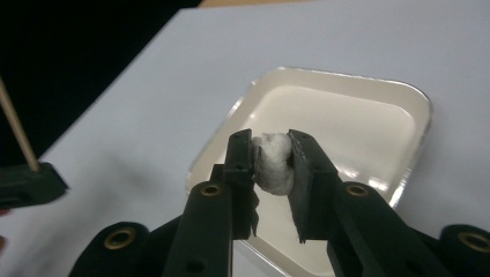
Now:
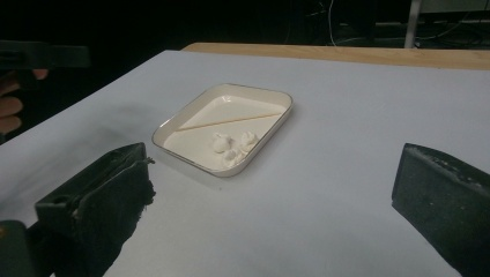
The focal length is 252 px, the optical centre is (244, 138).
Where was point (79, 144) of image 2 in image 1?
[99, 178]
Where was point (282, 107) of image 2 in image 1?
[402, 109]
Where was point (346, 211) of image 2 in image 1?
out of view
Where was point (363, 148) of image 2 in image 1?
out of view
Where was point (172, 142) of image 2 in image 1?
hidden
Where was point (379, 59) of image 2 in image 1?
out of view
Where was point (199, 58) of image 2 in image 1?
[228, 17]
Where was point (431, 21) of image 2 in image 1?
out of view
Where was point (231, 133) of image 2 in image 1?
hidden
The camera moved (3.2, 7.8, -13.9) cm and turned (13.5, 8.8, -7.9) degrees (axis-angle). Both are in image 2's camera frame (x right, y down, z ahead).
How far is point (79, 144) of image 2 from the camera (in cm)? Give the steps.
In image 1: (99, 178)
Lens distortion: small
Without the rotation = (99, 178) rotated by (-13.5, -8.8, 7.9) degrees = (20, 223)
Shift in y = 223 - 144 = 79 px
Pixels from centre = 223 - 138 = 85 px
Depth = (focal length * move down - pixels from centre * move ahead) / shift = (252 * 7.8 - 85 * (-13.9)) / 79 = (1965.6 - (-1181.5)) / 79 = 3147.1 / 79 = 39.8 cm
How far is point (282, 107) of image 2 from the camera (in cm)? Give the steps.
In image 1: (402, 109)
Lens distortion: small
Without the rotation = (402, 109) rotated by (-13.5, -8.8, 7.9) degrees = (352, 187)
Shift in y = 187 - 107 = 80 px
Pixels from centre = 187 - 138 = 49 px
Depth = (focal length * move down - pixels from centre * move ahead) / shift = (252 * 7.8 - 49 * (-13.9)) / 80 = (1965.6 - (-681.1)) / 80 = 2646.7 / 80 = 33.1 cm
